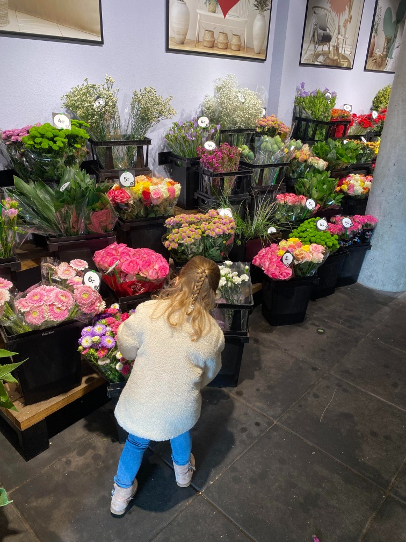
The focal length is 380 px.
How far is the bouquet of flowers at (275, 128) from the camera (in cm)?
364.8
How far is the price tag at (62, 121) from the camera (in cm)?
252.7
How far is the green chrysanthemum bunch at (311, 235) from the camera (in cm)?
295.5
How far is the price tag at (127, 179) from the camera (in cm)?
254.3
